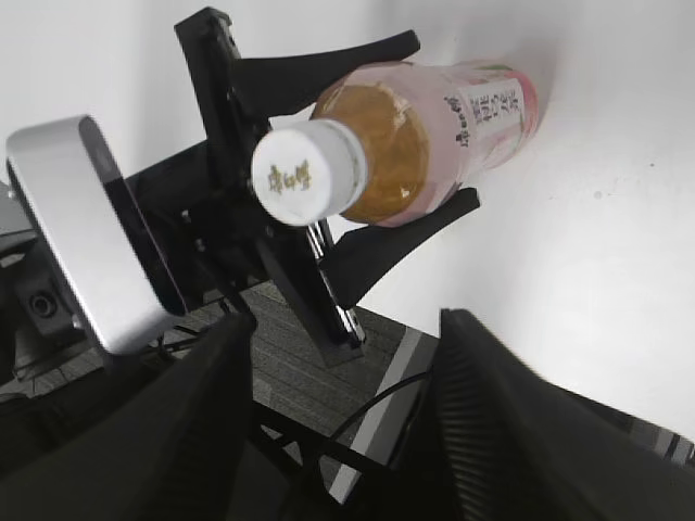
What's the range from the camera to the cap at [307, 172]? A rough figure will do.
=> 0.16m
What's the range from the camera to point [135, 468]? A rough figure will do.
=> 0.07m
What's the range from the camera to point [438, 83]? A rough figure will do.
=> 0.21m
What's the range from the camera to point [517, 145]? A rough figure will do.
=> 0.31m
